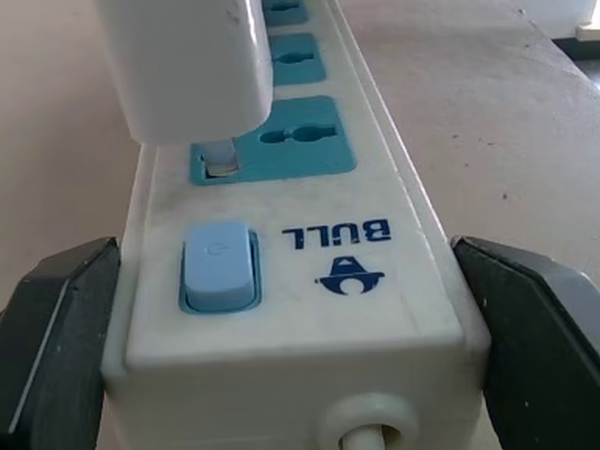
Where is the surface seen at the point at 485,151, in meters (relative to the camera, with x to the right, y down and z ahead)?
(0.051, -0.021, 0.179)

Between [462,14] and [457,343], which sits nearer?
[457,343]

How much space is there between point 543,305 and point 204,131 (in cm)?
5.2

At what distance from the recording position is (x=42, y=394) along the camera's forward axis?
0.061 metres

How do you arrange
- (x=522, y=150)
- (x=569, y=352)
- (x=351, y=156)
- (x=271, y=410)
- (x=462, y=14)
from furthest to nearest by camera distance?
(x=462, y=14), (x=522, y=150), (x=351, y=156), (x=271, y=410), (x=569, y=352)

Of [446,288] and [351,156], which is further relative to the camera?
[351,156]

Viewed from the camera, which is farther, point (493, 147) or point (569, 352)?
point (493, 147)

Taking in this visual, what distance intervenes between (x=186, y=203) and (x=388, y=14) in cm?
18.1

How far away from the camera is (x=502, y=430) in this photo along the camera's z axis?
0.290ft

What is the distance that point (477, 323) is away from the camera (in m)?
0.089

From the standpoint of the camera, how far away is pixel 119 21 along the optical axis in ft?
0.249

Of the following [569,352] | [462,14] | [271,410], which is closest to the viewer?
[569,352]

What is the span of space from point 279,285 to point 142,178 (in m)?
0.043

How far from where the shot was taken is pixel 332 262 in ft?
0.329

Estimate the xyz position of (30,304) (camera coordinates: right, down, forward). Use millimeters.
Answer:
(-33, 10, 73)

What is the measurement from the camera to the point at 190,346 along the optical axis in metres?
0.085

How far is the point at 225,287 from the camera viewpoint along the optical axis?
9.0 centimetres

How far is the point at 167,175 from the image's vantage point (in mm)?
122

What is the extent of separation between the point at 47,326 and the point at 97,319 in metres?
0.016

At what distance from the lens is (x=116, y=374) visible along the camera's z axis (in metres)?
0.084

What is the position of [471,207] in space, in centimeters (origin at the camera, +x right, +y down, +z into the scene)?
(4.2, -0.4, 15.9)

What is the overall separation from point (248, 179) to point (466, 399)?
0.181 feet

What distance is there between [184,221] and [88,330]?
1.32 inches
